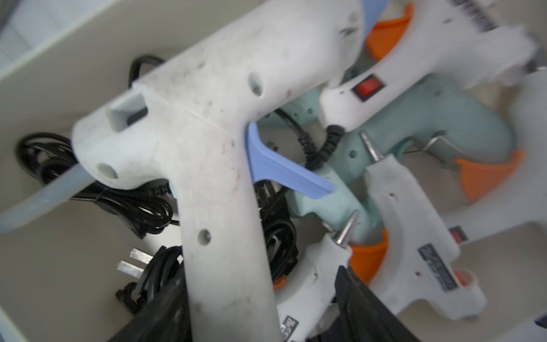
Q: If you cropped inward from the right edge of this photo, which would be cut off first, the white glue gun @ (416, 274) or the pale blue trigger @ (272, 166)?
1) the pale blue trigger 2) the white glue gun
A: 2
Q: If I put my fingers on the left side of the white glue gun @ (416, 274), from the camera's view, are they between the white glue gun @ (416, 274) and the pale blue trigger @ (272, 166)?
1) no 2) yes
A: 2
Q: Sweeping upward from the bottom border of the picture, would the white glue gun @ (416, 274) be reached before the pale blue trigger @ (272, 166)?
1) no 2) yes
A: 2
